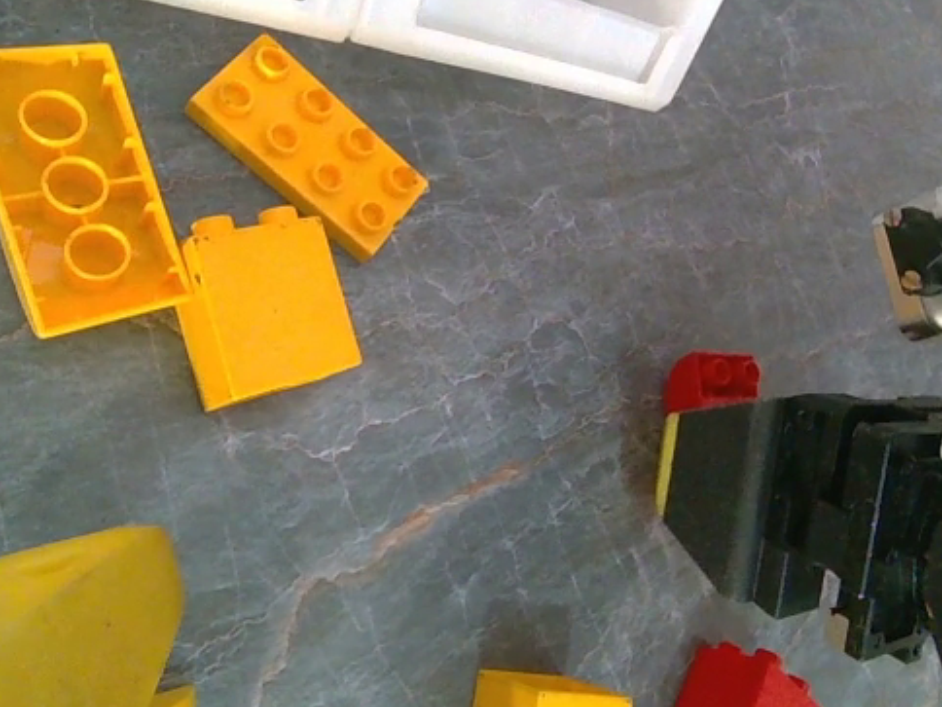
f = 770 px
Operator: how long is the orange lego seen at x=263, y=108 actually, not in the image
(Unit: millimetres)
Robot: 62 mm
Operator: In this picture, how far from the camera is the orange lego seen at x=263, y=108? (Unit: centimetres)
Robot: 21.1 cm
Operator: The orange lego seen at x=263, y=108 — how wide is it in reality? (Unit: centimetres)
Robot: 3.3 cm
